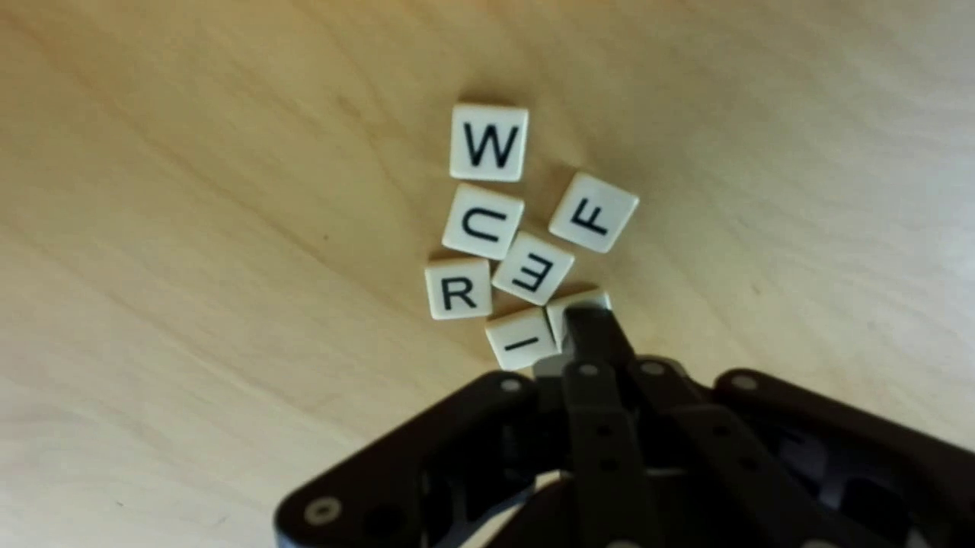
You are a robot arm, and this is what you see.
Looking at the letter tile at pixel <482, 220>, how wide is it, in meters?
0.019 meters
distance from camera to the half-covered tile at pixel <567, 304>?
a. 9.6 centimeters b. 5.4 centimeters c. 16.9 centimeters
c
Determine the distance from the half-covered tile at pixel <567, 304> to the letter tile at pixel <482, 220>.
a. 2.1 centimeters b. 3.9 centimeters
b
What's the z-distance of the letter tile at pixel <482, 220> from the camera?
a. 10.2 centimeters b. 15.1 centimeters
b
